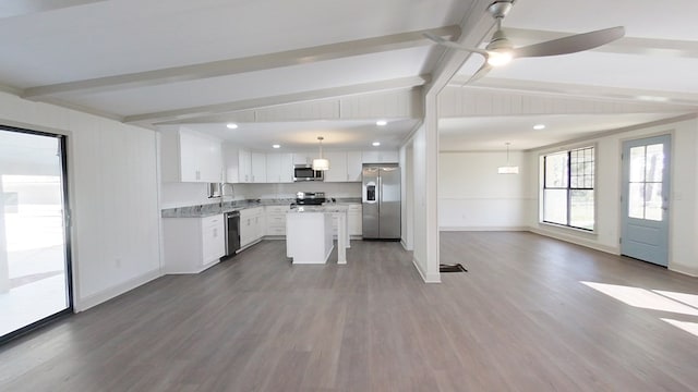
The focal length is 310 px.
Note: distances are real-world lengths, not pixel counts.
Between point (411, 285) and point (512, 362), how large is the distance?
1846 millimetres

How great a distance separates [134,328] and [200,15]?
294cm

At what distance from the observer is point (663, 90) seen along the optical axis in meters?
4.14

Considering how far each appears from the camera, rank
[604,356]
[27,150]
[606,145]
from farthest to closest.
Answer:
[606,145]
[27,150]
[604,356]

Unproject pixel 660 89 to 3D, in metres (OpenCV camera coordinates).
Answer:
(4.13, -1.41, 4.12)

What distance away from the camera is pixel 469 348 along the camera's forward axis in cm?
262

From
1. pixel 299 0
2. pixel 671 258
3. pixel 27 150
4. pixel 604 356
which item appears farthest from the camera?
pixel 671 258

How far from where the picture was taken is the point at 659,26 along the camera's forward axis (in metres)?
2.54

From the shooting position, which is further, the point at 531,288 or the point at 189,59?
the point at 531,288

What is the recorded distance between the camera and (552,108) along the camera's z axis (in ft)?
14.7

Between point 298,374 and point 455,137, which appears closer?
point 298,374

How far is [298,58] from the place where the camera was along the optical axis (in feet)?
9.30

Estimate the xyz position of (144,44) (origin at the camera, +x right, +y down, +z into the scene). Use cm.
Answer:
(-156, -116, 237)

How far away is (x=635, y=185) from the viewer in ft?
18.3

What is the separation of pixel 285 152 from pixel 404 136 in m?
3.33

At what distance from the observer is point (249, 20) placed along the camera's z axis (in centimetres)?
221

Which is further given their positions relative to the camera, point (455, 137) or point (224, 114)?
point (455, 137)

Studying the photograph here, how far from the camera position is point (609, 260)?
5.47m

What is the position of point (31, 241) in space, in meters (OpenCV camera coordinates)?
(-3.52, 0.50, 3.44)

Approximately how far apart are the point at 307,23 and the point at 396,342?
2.73 meters

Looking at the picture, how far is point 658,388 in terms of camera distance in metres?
2.09

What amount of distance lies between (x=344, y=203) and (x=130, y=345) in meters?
5.65

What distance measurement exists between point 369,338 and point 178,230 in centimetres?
376
